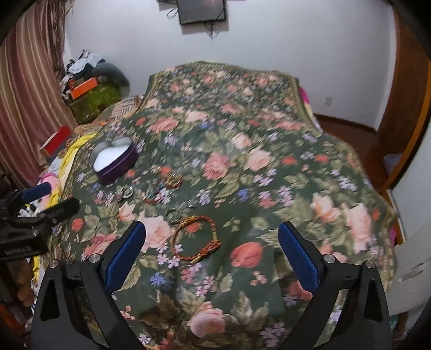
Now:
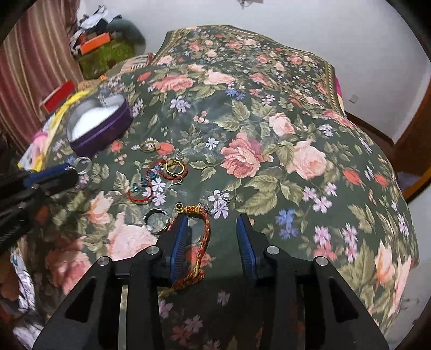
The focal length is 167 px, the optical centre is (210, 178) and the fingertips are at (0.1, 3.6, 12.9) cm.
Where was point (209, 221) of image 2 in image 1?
[198, 207]
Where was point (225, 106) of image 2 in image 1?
[201, 137]
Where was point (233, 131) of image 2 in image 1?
[208, 152]
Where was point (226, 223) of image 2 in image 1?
[209, 206]
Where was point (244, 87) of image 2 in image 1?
[215, 120]
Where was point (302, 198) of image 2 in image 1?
[252, 181]
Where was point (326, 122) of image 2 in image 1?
[274, 131]
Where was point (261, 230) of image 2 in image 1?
[228, 202]
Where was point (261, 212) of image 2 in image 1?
[229, 194]
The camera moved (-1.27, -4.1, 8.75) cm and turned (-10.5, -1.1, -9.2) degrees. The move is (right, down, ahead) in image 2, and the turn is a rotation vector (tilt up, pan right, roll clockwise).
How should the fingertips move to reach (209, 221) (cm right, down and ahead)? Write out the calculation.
In image 1: (198, 207)
Lens distortion: small
Corrected for the turn = (198, 207) rotated by (10.5, 1.1, 9.2) degrees = (199, 174)
Disparity in y = 174 - 221 = -47 px
Pixels from centre = 174 - 178 = -4 px
Depth = (focal length * move down - pixels from centre * move ahead) / disparity = (167 * (-4.1) - (-4) * 8.75) / (-47) = (-684.7 - (-35)) / (-47) = -649.7 / (-47) = 13.8 cm
Right of the camera = (x - centre x) * depth / focal length = (209 - 210) * 13.8 / 167 = -0.1 cm
Down from the camera = (y - centre y) * depth / focal length = (221 - 178) * 13.8 / 167 = 3.6 cm
Offset = (right, down, depth) - fingertips = (-0.1, 3.6, 13.8) - (0.1, 3.6, 12.9) = (-0.2, 0.0, 0.9) cm
Would closing now pinch that exact spot? maybe
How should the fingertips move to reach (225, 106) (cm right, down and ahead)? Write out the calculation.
In image 1: (201, 137)
Lens distortion: too large to triangulate
Estimated depth ≈ 19.4 cm
Right of the camera ≈ 1.9 cm
Down from the camera ≈ -8.9 cm
Offset = (right, down, depth) - fingertips = (1.9, -8.9, 19.4) - (0.1, 3.6, 12.9) = (1.8, -12.5, 6.5) cm
Would closing now pinch that exact spot? no
